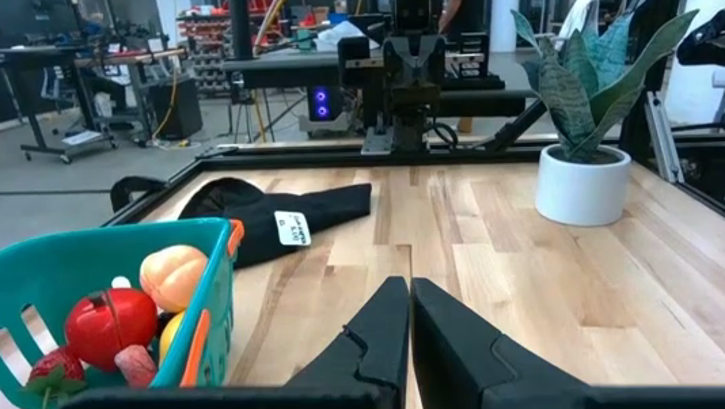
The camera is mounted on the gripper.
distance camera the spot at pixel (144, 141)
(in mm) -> 4077 millimeters.
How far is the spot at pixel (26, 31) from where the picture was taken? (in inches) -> 151 inches from the camera.
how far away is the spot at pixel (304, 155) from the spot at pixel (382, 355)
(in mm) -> About 758 millimeters.
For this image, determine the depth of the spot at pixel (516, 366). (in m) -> Close to 0.06 meters.
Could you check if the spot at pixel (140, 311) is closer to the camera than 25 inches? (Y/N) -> Y
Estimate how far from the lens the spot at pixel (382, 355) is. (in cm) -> It's 7 centimeters away.
